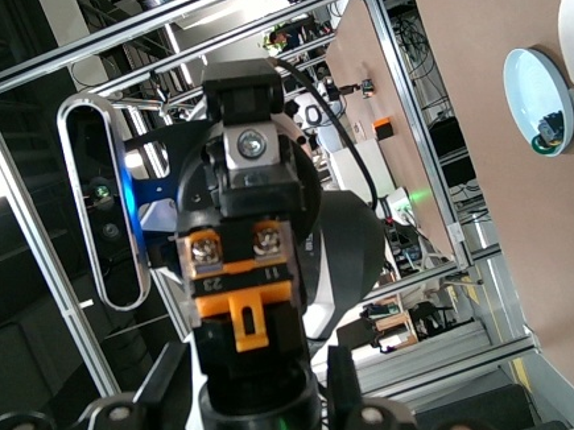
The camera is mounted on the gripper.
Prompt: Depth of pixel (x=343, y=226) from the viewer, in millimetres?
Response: 392 millimetres

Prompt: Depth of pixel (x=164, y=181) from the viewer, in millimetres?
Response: 278 millimetres

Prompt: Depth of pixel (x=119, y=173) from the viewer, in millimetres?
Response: 269 millimetres

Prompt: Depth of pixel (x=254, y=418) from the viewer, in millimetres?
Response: 133 millimetres

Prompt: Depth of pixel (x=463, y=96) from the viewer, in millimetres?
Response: 1201 millimetres

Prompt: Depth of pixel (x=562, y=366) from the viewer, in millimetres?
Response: 1245 millimetres

